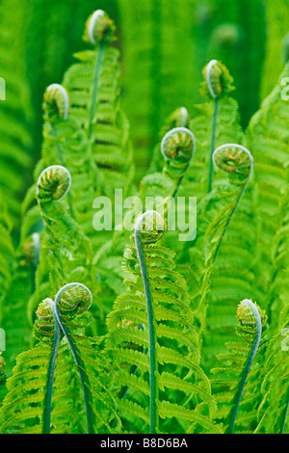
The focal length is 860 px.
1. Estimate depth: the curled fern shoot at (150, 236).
Maybe 0.832 metres.
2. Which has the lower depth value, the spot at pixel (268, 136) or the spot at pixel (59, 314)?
That would be the spot at pixel (59, 314).
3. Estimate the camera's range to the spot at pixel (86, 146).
Estimated at 1.128 metres.
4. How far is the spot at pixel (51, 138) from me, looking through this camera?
About 1.097 metres.
